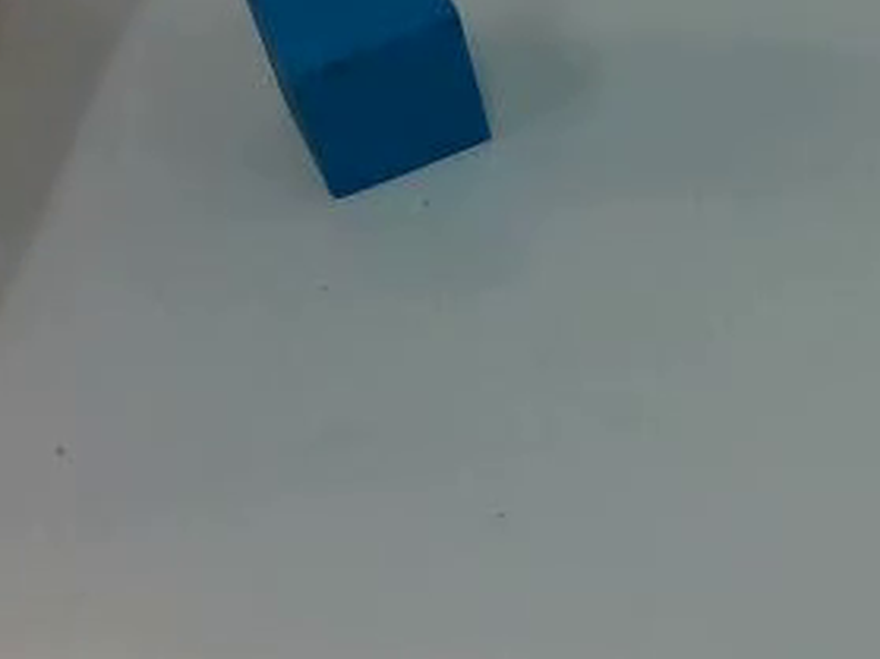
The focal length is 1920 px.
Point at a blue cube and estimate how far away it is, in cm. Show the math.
Pixel: (357, 20)
Endpoints: (281, 89), (457, 21)
Size in pixels = √((457 - 281)² + (89 - 21)²) = 189 px
Real size ≈ 5.1 cm
Distance from the camera = focal length × real size / size in pixels = 1920 × 5.1 / 189 = 51.8 cm
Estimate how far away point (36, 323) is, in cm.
53.3
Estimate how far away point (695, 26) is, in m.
0.589
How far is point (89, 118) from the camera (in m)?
0.585
